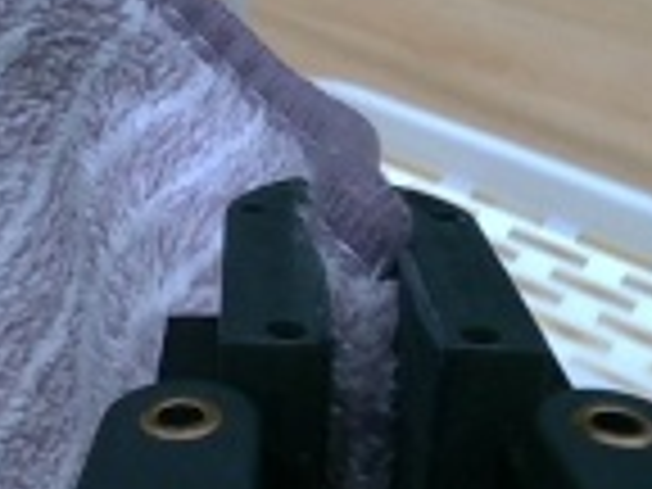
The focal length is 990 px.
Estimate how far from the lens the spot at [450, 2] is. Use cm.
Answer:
The distance from the camera to the spot at [450, 2] is 39.8cm.
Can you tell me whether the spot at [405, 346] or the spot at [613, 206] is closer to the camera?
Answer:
In the depth comparison of the spot at [405, 346] and the spot at [613, 206], the closer one is the spot at [405, 346].
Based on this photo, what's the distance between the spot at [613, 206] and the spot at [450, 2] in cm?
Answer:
The vector from the spot at [613, 206] to the spot at [450, 2] has a length of 16.1cm.
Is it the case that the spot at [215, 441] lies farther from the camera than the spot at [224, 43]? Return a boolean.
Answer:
False
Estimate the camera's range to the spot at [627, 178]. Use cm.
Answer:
The camera sees the spot at [627, 178] at a depth of 31.3cm.
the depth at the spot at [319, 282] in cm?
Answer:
The spot at [319, 282] has a depth from the camera of 8.2cm.
